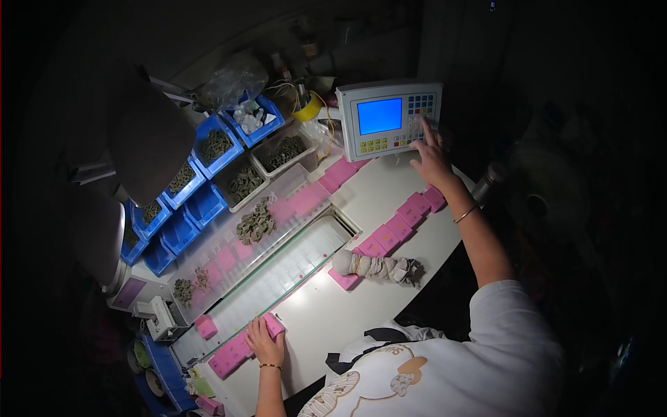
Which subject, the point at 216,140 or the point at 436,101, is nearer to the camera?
the point at 436,101

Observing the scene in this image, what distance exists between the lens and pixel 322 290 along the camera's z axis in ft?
3.462

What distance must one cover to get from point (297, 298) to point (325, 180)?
0.652 metres

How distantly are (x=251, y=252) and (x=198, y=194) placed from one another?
290 millimetres

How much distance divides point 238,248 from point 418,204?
1.958ft

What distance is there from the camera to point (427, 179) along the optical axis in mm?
422

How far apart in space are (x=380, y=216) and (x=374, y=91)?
1.293ft

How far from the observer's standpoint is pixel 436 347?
0.200 metres

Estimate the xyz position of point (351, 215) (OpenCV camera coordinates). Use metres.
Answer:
(0.051, 0.022, 0.687)

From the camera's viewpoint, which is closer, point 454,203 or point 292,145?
point 454,203

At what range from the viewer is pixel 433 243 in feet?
1.990

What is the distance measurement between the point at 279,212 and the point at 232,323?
404 mm

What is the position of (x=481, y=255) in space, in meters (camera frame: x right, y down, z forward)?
(0.250, 0.079, 0.298)

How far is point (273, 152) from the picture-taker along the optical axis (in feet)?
2.432

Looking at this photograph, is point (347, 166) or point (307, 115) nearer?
point (307, 115)

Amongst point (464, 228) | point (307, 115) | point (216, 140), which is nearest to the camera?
point (464, 228)

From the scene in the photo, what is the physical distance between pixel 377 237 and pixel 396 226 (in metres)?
0.066

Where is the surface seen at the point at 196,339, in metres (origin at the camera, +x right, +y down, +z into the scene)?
(-0.503, 0.472, 0.537)

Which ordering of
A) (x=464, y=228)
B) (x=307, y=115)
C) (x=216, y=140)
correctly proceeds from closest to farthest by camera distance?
(x=464, y=228) < (x=216, y=140) < (x=307, y=115)

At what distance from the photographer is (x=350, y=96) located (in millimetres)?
396

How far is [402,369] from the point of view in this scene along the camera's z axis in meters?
0.193

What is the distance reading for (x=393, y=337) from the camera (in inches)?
14.47

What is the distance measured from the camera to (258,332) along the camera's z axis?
19.07 inches
